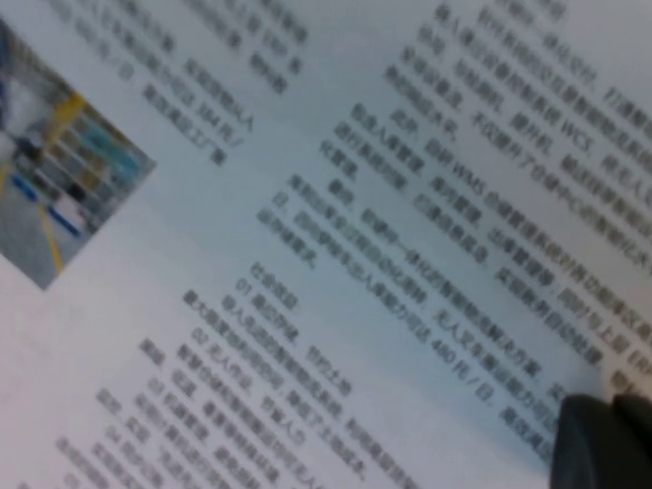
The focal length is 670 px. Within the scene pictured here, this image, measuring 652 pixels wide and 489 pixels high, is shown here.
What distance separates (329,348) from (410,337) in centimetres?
1.6

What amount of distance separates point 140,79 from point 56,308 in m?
0.05

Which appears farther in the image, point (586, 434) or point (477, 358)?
point (477, 358)

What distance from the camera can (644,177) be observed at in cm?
12.6

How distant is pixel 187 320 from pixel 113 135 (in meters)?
0.04

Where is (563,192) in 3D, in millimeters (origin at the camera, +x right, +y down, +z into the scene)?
(45, -10, 127)

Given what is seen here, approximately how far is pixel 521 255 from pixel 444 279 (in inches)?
0.59

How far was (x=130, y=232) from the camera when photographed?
0.463 feet

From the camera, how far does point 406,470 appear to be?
0.13 meters

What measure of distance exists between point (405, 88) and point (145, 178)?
56mm

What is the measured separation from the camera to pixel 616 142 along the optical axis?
126 mm

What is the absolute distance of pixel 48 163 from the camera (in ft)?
0.47

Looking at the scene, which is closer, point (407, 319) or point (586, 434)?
point (586, 434)

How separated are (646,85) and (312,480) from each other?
99 millimetres

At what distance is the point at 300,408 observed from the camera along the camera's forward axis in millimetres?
135

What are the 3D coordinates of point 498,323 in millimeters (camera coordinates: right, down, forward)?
(33, 15, 128)

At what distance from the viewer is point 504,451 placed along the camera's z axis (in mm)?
128

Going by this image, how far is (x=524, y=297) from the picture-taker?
12.8cm

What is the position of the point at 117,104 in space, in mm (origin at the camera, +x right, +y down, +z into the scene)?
(-43, -29, 141)

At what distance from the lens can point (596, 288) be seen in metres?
0.13
